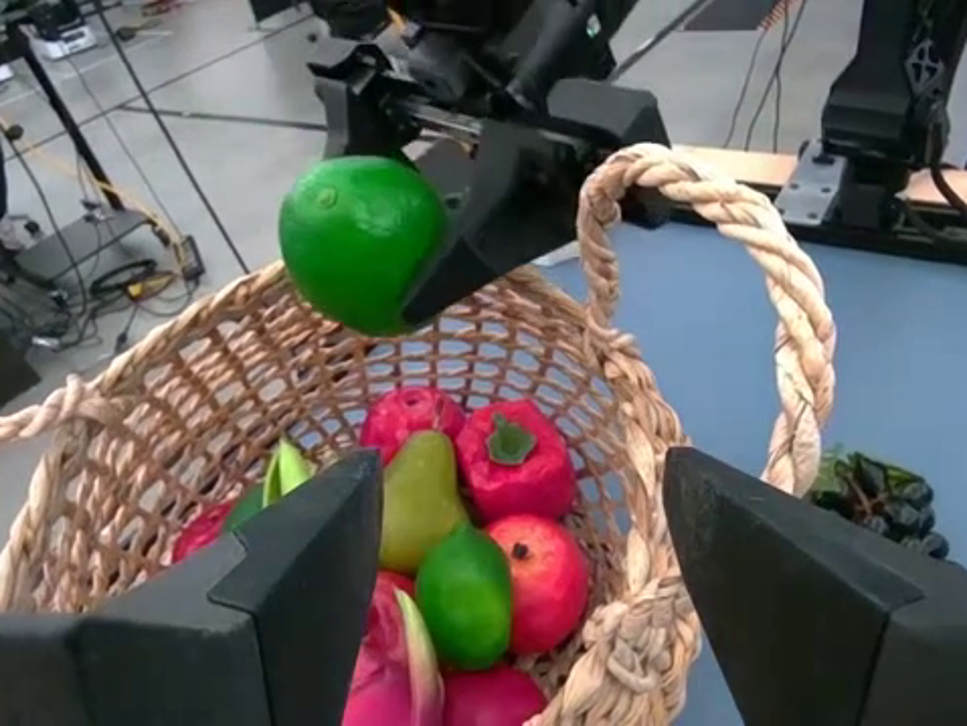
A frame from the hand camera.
[INFO] width (the lime at [361, 221]): 5.4 cm
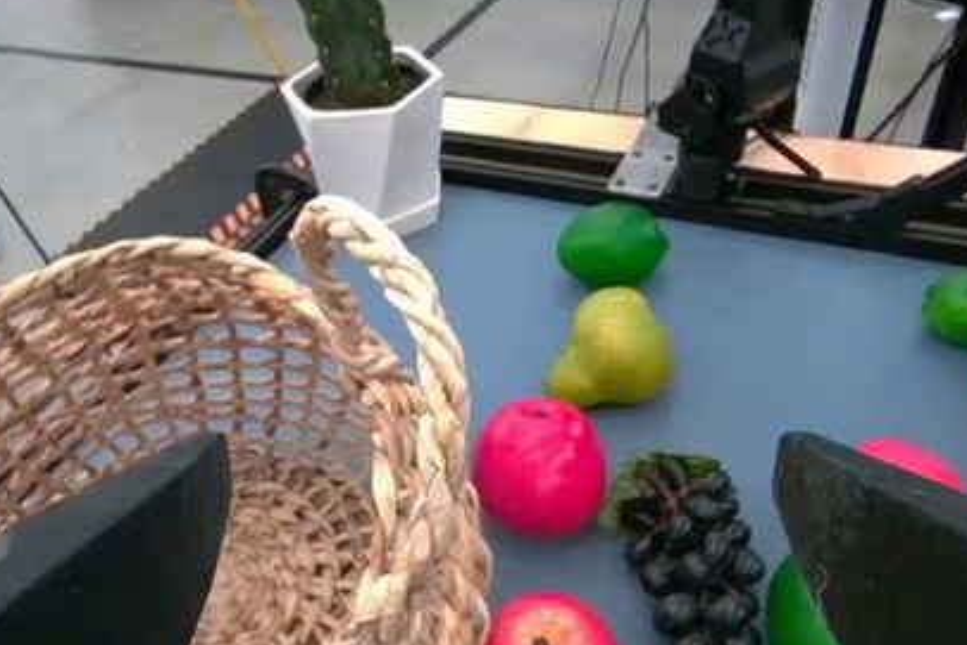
[INFO] width (the fruit at [608, 370]): 7.2 cm
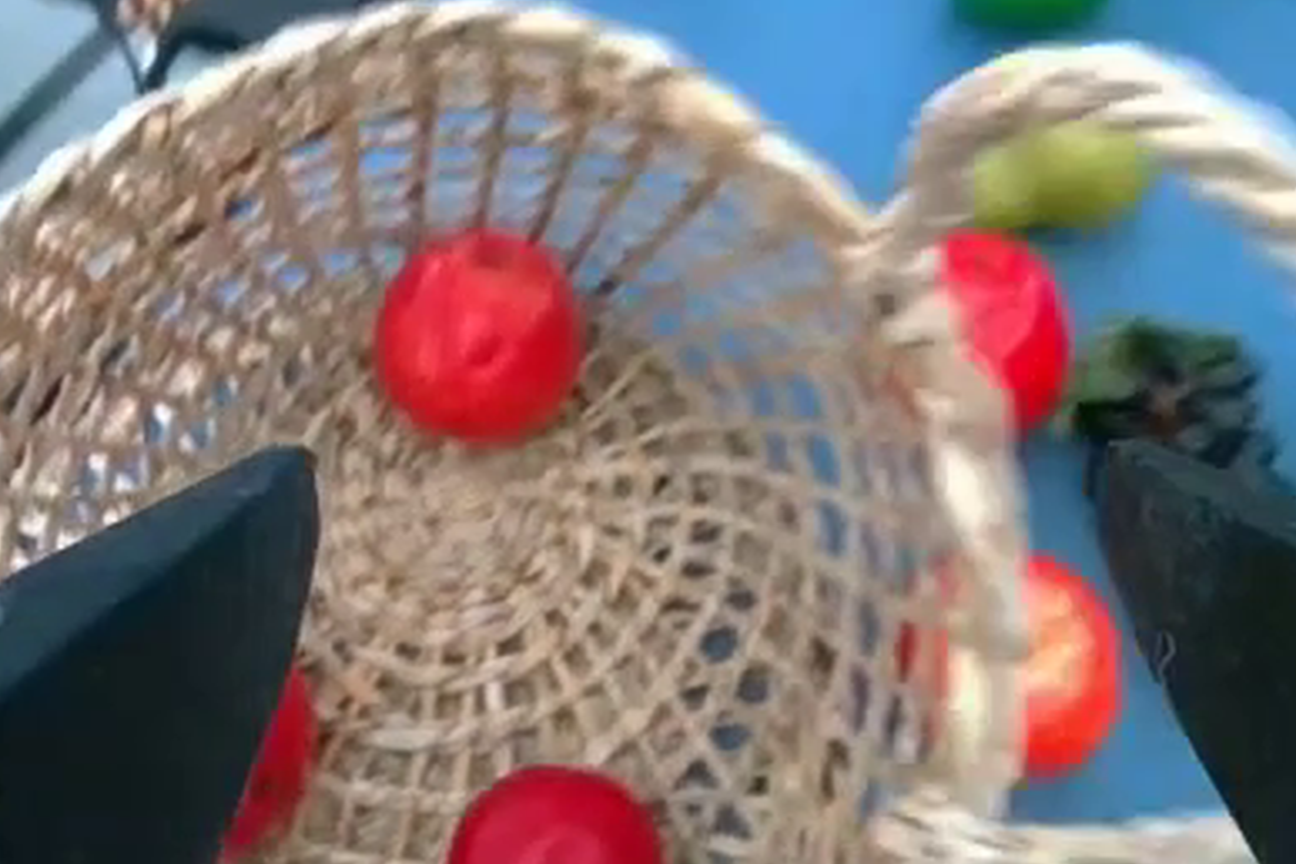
[INFO] width (the glossy red fruit at [477, 316]): 7.3 cm
